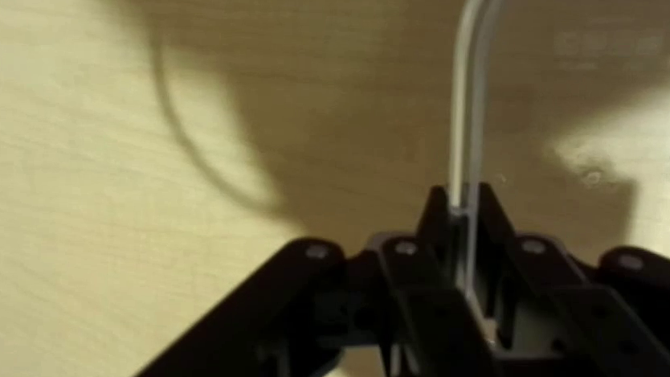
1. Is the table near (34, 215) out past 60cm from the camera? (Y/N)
N
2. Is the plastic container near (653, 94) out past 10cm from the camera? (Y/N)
Y
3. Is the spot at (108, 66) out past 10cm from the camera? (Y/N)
Y
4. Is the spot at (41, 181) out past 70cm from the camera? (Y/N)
N
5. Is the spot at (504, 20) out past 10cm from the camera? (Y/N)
Y
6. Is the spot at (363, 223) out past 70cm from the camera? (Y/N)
N
